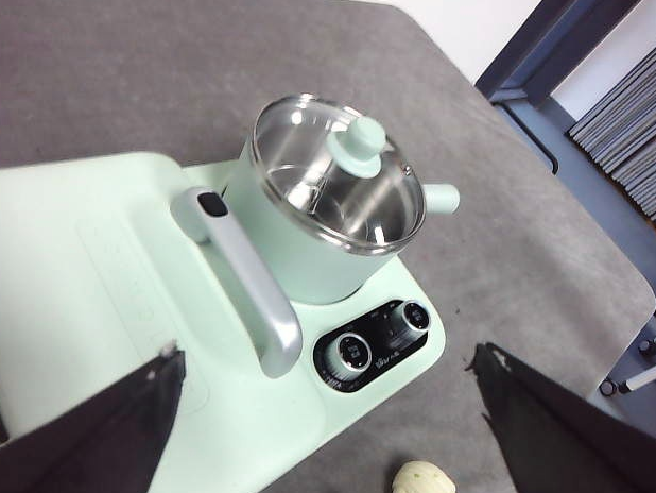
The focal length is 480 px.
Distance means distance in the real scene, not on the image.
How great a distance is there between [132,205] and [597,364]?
0.609m

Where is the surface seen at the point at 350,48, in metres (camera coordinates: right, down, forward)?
(0.039, -0.343, 0.835)

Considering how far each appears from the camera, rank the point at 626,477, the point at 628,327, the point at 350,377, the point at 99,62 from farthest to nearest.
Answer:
1. the point at 628,327
2. the point at 99,62
3. the point at 350,377
4. the point at 626,477

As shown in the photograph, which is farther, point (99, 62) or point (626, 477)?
point (99, 62)

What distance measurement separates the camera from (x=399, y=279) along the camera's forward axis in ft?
1.572

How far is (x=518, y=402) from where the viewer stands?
97mm

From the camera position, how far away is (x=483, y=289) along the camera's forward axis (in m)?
0.621

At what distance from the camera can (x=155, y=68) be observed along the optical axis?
56.9 cm

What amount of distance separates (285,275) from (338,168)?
0.315ft

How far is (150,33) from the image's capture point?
1.973 ft

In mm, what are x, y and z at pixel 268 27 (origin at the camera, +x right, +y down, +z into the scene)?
(-92, -338, 744)

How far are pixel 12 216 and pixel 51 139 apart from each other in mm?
176

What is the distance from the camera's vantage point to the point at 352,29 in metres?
0.883

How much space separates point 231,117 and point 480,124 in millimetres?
515

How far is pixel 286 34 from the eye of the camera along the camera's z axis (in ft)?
2.487

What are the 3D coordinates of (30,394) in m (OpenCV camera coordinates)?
(-0.154, 0.077, 0.252)

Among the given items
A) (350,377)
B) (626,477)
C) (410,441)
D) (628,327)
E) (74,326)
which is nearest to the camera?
(626,477)

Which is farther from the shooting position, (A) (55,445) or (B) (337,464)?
(B) (337,464)

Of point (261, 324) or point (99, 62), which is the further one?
point (99, 62)

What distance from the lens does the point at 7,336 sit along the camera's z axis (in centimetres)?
26.2

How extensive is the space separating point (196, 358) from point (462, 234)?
464 mm

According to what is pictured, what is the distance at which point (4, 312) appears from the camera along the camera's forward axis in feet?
0.879

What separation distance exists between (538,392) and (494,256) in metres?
0.615
